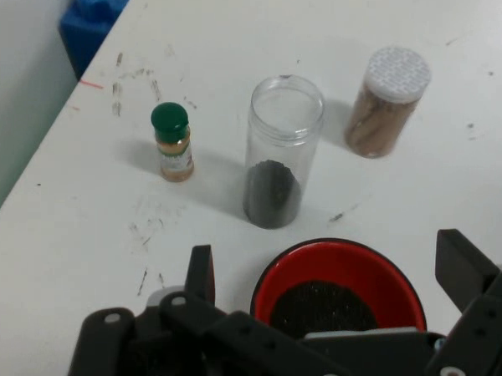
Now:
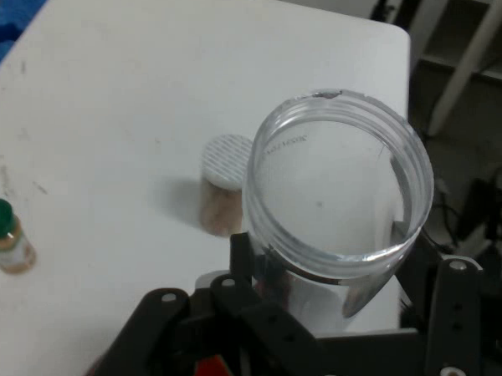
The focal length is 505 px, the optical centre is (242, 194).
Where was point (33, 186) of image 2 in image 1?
[183, 102]
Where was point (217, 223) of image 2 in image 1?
[368, 143]
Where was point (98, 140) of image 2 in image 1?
[240, 59]
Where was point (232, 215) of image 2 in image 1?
[388, 134]
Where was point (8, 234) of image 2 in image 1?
[179, 141]
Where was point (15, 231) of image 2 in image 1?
[185, 139]
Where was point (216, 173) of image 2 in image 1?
[382, 84]
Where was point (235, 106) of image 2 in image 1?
[375, 27]
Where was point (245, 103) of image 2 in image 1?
[386, 24]
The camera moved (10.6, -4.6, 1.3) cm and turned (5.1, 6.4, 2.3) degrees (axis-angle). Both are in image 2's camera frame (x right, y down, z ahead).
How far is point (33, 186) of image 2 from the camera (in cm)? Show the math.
Same point in image 1: (183, 102)
Lens distortion: small
Corrected for the turn = (183, 102) rotated by (-5.1, -6.4, -2.3) degrees = (123, 150)
Shift in x = 123 − 33 = 90 px
Pixels from centre = 123 − 242 = -119 px
Depth = (focal length × move right − pixels from centre × move ahead) ÷ shift = (505 × 10.6 − (-119) × 1.3) ÷ 90 = (5353 − (-154.7)) ÷ 90 = 5507.7 ÷ 90 = 61.2 cm
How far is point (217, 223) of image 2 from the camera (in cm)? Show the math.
Same point in image 1: (368, 143)
Lens distortion: small
Corrected for the turn = (368, 143) rotated by (-5.1, -6.4, -2.3) degrees = (308, 185)
Shift in x = 308 − 217 = 91 px
Pixels from centre = 308 − 242 = 66 px
Depth = (focal length × move right − pixels from centre × move ahead) ÷ shift = (505 × 10.6 − 66 × 1.3) ÷ 91 = (5353 − 85.8) ÷ 91 = 5267.2 ÷ 91 = 57.9 cm
